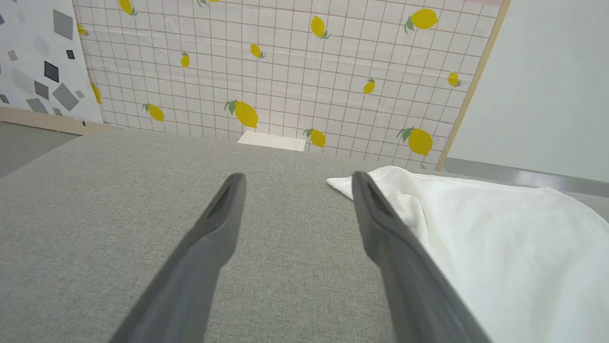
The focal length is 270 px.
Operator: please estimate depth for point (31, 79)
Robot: 94.3 cm
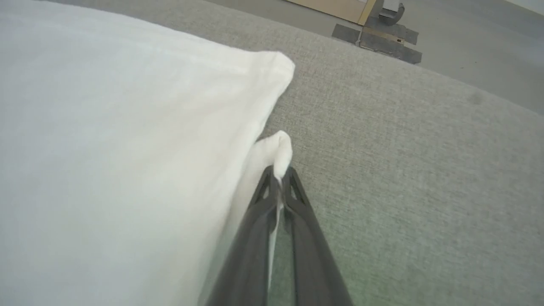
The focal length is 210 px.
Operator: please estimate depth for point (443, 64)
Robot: 55.7 cm
